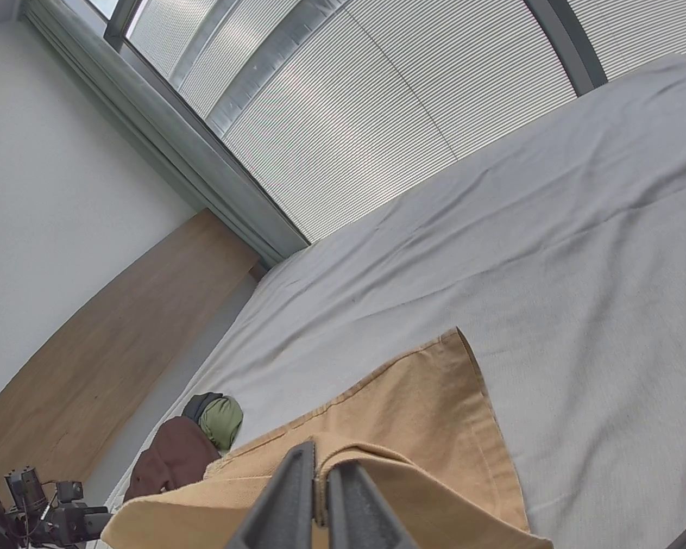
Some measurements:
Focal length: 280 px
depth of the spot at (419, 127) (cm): 101.7
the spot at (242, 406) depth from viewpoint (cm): 54.6
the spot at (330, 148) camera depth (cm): 115.4
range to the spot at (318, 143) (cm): 115.2
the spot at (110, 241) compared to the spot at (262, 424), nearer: spot at (262, 424)
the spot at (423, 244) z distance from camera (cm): 59.7
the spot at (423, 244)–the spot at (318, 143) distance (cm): 79.3
